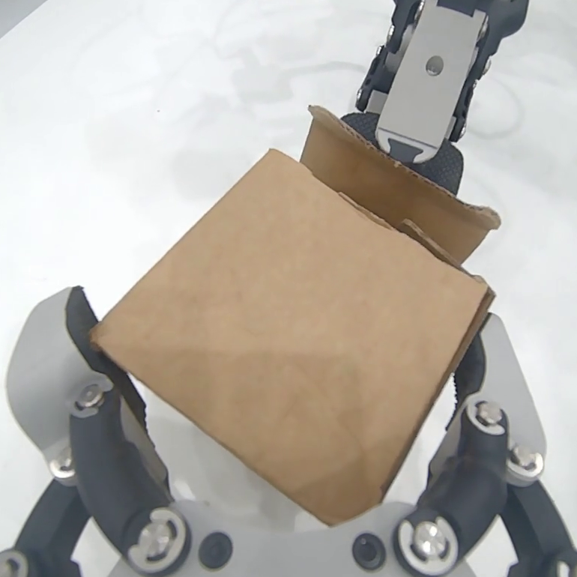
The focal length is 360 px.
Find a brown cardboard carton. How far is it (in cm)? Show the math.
Pixel: (303, 329)
Edges: (207, 213), (437, 393)
Size in pixels = √((437 − 207)² + (393 − 213)²) = 292 px
Actual size ≈ 8.1 cm
Distance from the camera = focal length × actual size ÷ size in pixels = 360 × 8.1 ÷ 292 = 10.0 cm
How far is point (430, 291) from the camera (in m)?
0.103
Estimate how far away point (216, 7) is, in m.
0.265
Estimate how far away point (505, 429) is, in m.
0.080
